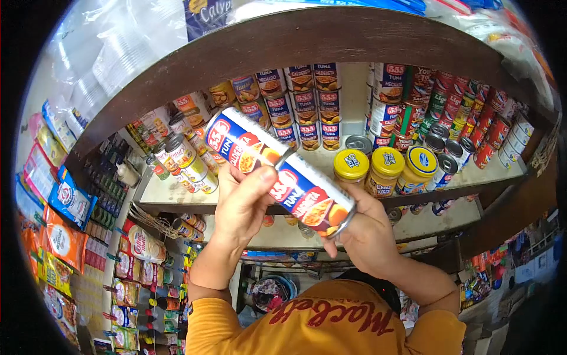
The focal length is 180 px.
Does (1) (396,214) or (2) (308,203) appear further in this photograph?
(1) (396,214)

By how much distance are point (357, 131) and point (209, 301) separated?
492 millimetres

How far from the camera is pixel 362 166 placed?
0.28m

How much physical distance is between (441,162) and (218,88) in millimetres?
473

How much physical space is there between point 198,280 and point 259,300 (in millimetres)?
1109

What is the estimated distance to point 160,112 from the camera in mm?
303

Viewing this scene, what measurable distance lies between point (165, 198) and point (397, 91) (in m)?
0.64

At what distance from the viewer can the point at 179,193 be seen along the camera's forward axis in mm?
456

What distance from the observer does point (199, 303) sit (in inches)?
8.33

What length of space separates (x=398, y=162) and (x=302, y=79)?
0.22 m

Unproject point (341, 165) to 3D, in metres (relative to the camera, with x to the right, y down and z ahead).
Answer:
(0.077, -0.018, 0.288)

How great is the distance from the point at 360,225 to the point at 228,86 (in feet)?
1.09

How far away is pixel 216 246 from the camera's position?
210 mm

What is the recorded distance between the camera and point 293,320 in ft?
0.72

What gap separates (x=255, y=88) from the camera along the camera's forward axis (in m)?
0.32

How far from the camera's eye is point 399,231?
60.8 centimetres

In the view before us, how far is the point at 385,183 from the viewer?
292 mm

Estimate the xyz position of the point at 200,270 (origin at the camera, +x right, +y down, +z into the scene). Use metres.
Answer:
(-0.157, 0.159, 0.248)

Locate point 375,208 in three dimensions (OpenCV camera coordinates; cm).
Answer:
(9.1, 3.5, 18.4)
